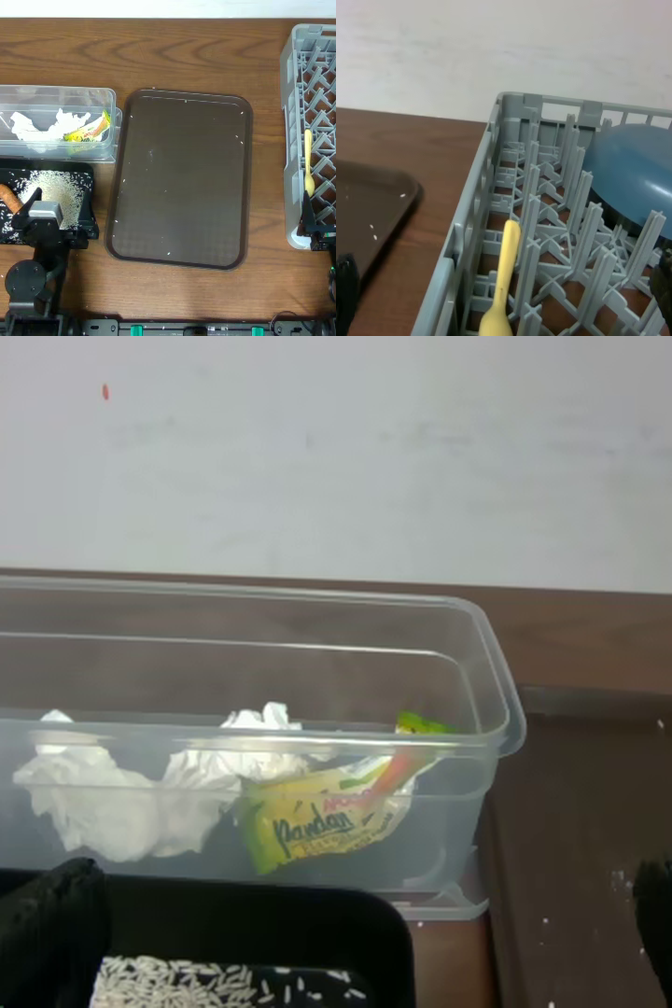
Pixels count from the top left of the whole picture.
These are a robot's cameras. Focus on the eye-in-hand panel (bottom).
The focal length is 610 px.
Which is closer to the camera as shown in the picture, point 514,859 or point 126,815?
point 126,815

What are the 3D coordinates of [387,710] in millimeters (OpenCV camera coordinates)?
(32, 23, 369)

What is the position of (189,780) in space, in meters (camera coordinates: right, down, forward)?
(-0.058, 0.044, 0.247)

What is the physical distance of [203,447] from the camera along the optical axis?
55.0 centimetres

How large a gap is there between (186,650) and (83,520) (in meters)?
0.299

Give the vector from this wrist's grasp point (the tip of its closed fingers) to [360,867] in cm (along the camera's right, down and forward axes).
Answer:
(0.7, 5.4, 17.8)

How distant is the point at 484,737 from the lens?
0.226m

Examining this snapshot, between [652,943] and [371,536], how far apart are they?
52.8 cm

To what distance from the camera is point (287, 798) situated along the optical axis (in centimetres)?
24.8

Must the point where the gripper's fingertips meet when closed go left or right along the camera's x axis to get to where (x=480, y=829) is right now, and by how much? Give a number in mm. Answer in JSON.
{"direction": "right", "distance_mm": 74}

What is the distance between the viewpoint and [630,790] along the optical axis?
355 mm

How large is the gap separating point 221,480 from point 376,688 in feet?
0.997

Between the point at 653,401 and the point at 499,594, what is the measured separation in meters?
0.216

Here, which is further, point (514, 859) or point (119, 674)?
point (119, 674)

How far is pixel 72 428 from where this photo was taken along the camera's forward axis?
21.48 inches

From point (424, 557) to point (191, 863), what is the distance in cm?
40.5

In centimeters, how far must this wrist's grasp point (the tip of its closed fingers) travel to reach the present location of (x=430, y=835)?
17.0

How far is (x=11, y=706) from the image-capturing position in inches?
15.57

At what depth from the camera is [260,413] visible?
0.534m

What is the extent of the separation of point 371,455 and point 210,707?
295 mm

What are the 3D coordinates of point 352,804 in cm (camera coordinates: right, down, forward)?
(0.7, 5.3, 24.7)

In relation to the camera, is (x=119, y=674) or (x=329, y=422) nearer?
(x=119, y=674)

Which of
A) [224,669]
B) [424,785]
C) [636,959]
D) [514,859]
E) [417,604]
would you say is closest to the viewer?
[424,785]

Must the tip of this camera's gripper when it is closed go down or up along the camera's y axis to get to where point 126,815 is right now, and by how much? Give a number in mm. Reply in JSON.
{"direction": "down", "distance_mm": 27}

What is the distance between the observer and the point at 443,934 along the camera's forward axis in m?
0.272

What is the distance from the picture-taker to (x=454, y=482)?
55.9cm

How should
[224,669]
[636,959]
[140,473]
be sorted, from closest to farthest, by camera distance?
[636,959] → [224,669] → [140,473]
